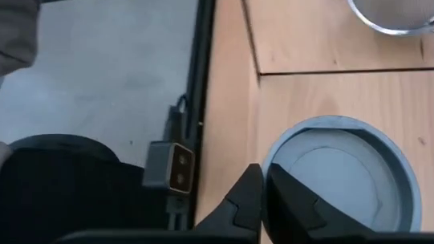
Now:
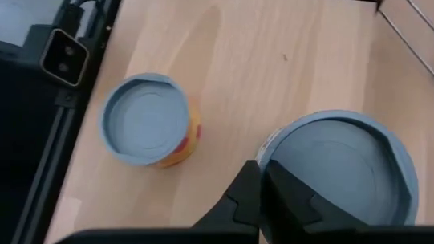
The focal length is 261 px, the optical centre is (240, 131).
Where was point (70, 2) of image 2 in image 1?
[172, 110]
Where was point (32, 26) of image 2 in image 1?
[150, 146]
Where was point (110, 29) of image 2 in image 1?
[202, 124]
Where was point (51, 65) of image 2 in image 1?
[173, 181]
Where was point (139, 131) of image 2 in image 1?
out of view
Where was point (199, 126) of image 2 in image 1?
hidden
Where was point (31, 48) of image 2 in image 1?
[154, 169]
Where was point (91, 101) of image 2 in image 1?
[200, 202]
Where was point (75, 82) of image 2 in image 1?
[188, 188]
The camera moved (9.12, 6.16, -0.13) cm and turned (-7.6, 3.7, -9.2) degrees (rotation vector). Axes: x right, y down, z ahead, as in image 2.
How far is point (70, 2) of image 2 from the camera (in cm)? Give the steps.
In image 1: (172, 110)
Lens distortion: small
Corrected for the turn = (172, 110) rotated by (7.6, -3.7, 9.2) degrees = (159, 61)
Parallax in x = 159 − 70 = 89 px
Pixels from centre = 159 − 240 = -81 px
Depth = (focal length × move right − pixels from centre × move ahead) ÷ parallax = (261 × 9.12 − (-81) × (-0.13)) ÷ 89 = (2380.32 − 10.53) ÷ 89 = 2369.79 ÷ 89 = 26.6 cm
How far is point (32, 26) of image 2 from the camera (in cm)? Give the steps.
In image 1: (150, 146)
Lens distortion: small
Corrected for the turn = (150, 146) rotated by (7.6, -3.7, 9.2) degrees = (132, 95)
Parallax in x = 132 − 32 = 100 px
Pixels from centre = 132 − 240 = -108 px
Depth = (focal length × move right − pixels from centre × move ahead) ÷ parallax = (261 × 9.12 − (-108) × (-0.13)) ÷ 100 = (2380.32 − 14.04) ÷ 100 = 2366.28 ÷ 100 = 23.7 cm
